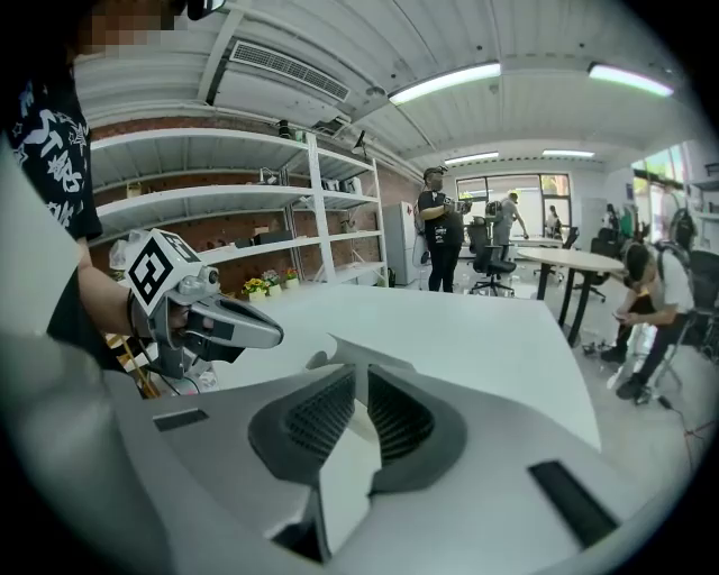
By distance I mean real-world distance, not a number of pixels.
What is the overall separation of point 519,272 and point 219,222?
5.07m

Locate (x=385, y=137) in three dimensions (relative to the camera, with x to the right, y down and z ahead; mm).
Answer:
(485, -2883, 2716)

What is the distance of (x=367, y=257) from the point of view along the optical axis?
10.147ft

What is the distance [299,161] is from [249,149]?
1.733 ft

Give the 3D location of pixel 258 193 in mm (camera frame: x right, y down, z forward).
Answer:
(-749, -659, 1047)

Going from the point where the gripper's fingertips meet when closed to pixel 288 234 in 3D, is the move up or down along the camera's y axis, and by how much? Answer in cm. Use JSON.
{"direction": "up", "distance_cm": 43.9}

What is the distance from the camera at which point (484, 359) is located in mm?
233

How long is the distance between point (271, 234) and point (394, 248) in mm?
2310

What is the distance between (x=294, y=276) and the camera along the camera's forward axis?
154.8 centimetres

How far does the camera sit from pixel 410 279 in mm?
3181

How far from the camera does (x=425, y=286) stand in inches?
129.73

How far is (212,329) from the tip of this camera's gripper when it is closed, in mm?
150

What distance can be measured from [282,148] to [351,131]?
1377 millimetres

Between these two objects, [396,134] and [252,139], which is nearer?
[252,139]

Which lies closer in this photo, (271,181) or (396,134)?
(271,181)

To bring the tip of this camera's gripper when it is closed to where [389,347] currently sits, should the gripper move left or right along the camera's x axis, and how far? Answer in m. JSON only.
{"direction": "right", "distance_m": 0.062}

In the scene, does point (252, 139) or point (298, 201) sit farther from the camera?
point (298, 201)

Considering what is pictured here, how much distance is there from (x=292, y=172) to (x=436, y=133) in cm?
290.8

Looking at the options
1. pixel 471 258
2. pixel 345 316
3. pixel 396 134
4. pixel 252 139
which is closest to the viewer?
pixel 345 316

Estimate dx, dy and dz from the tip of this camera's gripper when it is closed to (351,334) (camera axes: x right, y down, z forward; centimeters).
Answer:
(-1.7, 6.6, 28.2)

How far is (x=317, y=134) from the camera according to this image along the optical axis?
189.6 cm

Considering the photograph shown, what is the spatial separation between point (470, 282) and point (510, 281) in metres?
0.81

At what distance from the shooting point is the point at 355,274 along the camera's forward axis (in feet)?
6.09

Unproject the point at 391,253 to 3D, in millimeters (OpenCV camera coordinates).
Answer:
(562, -566, 3093)

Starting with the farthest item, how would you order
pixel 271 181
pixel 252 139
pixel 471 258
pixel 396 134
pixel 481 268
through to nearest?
1. pixel 471 258
2. pixel 396 134
3. pixel 481 268
4. pixel 271 181
5. pixel 252 139

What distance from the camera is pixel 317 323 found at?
0.46 meters

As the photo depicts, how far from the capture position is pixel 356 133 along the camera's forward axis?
2015 millimetres
